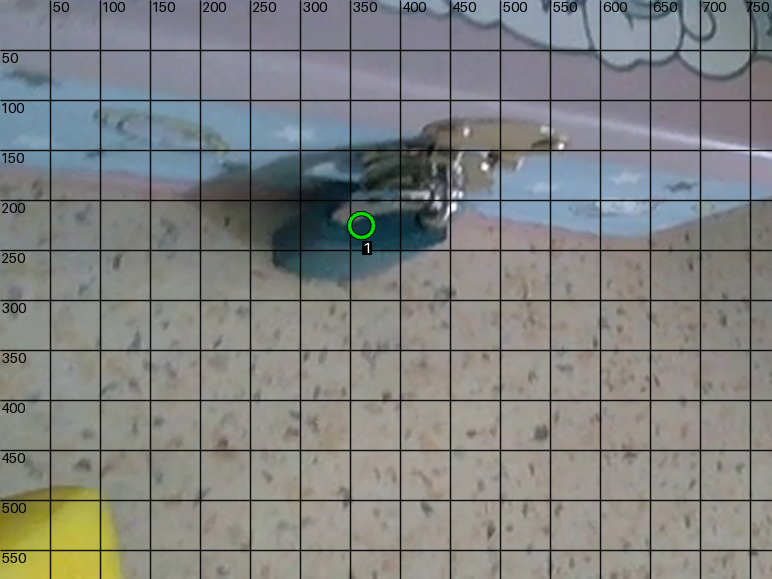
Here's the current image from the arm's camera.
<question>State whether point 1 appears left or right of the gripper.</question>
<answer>left</answer>
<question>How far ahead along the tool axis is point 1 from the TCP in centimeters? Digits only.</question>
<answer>7.1</answer>
